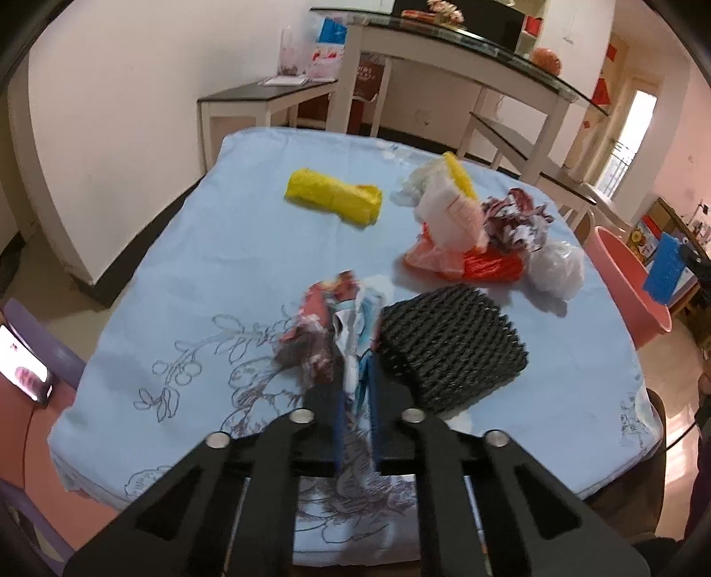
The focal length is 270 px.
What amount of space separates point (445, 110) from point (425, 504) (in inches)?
79.74

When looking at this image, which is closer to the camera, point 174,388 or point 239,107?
point 174,388

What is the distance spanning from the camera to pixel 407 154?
34.7cm

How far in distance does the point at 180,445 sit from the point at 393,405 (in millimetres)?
108

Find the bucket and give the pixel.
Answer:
[621, 283]

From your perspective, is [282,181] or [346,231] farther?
[282,181]

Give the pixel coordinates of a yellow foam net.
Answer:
(333, 196)

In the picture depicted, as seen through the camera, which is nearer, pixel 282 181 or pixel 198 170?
pixel 282 181

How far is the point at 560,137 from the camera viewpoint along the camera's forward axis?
1323mm

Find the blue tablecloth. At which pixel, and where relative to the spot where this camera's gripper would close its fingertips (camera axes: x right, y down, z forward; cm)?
(199, 275), offset (-11.1, -4.6, 4.0)

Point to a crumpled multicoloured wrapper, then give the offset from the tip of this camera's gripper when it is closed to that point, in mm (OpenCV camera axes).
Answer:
(328, 319), offset (-13, -22, -1)

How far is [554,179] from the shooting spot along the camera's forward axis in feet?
2.256

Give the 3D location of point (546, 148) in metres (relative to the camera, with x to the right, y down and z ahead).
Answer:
(0.556, -0.422, 0.573)

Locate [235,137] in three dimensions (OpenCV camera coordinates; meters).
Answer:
(-0.171, -0.217, 0.312)

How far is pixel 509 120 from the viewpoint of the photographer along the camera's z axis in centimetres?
138.2

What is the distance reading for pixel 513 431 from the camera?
0.136m

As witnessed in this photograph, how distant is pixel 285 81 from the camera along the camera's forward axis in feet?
3.135

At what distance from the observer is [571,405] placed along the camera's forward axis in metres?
0.151

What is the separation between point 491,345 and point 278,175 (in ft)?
0.857

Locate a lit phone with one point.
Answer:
[27,368]

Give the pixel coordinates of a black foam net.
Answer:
[448, 346]

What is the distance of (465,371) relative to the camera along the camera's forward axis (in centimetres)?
13.3

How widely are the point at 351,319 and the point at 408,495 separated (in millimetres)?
92
